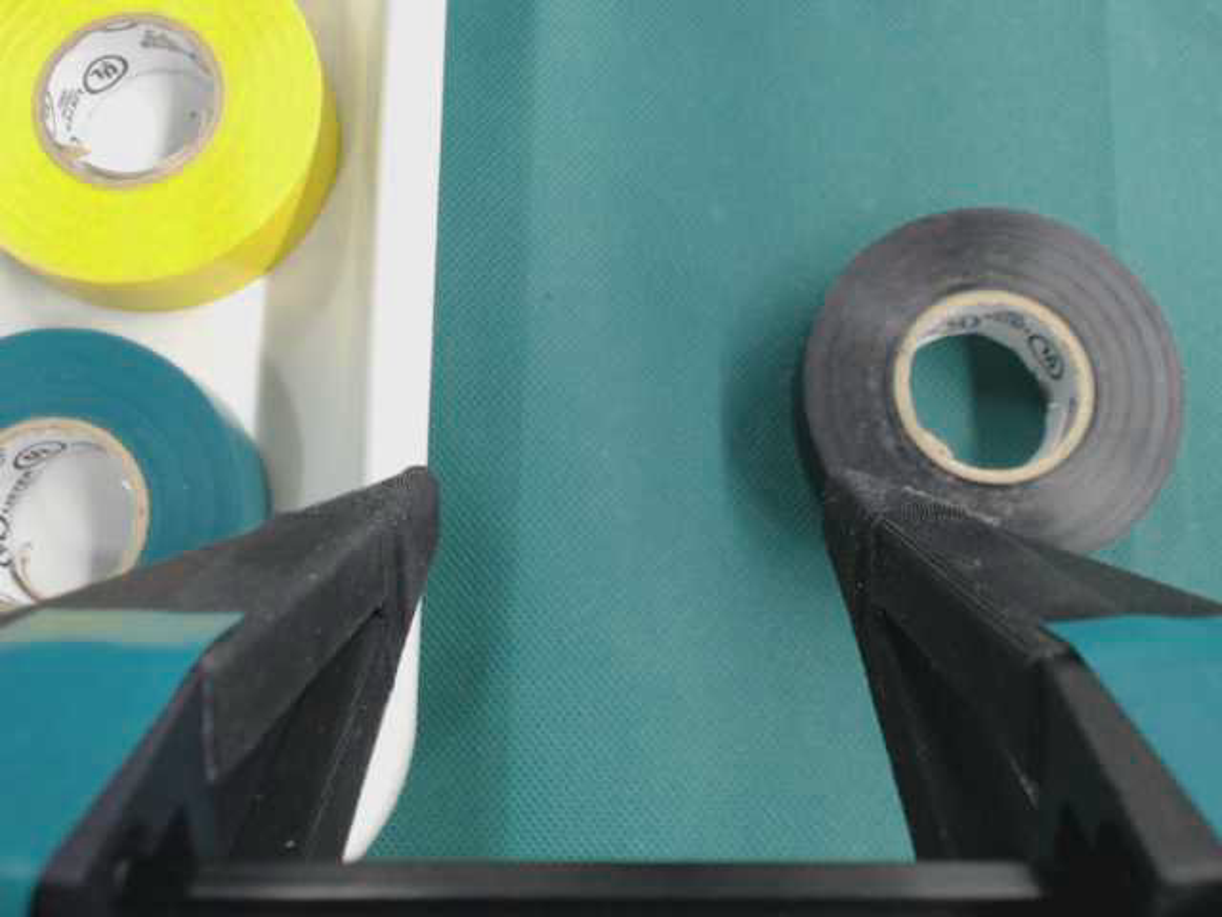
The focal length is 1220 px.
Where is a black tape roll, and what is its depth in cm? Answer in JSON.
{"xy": [1024, 281], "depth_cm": 22.6}
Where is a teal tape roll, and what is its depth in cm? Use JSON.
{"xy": [121, 400], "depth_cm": 22.0}
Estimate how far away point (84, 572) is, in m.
0.23
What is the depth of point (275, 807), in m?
0.13
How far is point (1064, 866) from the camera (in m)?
0.09
